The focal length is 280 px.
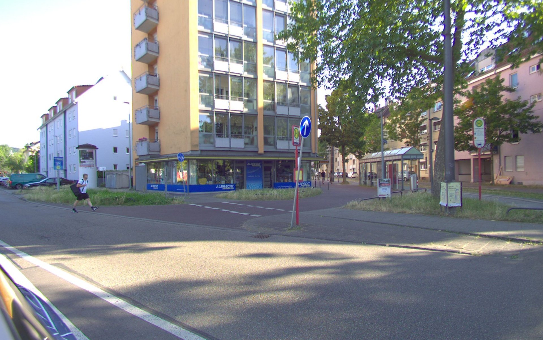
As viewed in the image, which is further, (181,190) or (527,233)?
(181,190)

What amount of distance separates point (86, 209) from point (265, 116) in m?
13.8

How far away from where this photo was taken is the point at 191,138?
64.7 feet

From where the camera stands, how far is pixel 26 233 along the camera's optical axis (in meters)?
7.88

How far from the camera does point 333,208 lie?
13.0m

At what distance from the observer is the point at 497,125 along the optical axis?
25302 mm

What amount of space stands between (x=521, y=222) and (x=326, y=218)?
19.1 ft

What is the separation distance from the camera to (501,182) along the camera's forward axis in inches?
1088

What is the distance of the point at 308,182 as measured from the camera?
82.5ft

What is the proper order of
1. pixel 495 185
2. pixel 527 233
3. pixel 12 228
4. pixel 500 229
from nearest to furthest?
1. pixel 527 233
2. pixel 500 229
3. pixel 12 228
4. pixel 495 185

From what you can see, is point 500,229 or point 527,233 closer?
point 527,233

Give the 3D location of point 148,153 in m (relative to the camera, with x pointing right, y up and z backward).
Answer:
(-9.93, 1.27, -23.51)

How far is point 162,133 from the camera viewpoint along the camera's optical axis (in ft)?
78.4

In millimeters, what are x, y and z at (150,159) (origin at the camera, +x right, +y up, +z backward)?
(-9800, 813, -23676)

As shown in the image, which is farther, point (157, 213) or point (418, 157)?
point (418, 157)

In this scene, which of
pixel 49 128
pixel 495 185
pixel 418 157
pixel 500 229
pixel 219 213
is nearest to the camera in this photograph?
pixel 500 229

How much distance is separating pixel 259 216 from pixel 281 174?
63.6ft

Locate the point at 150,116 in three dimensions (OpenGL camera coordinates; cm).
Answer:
(-980, 424, -2359)

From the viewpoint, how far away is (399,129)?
44.3 meters

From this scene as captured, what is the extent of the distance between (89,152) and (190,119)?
1152 centimetres

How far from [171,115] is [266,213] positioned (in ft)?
48.6

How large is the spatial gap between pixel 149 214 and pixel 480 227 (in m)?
11.5

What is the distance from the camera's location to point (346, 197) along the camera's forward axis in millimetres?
17330
